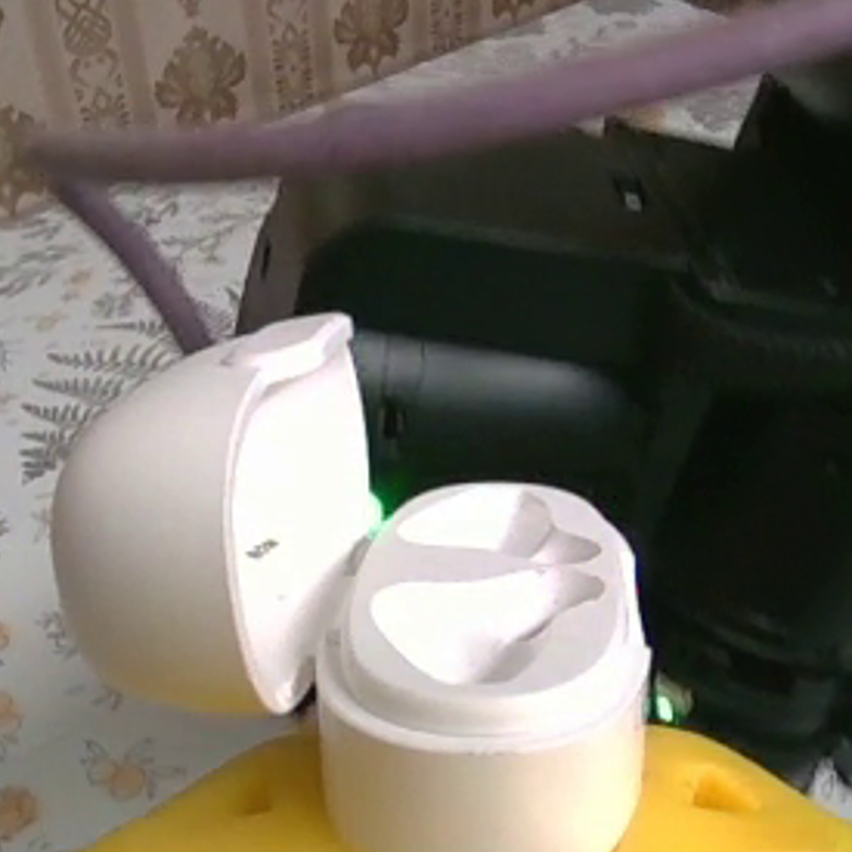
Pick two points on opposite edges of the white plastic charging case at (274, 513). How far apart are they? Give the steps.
Real span ≈ 4.0 cm
Edge pixels: (58, 492), (625, 547)
Span in pixels = √((625 − 58)² + (547 − 492)²) = 570 px
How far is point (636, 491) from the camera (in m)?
0.177
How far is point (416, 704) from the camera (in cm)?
6.9
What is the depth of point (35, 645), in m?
0.445
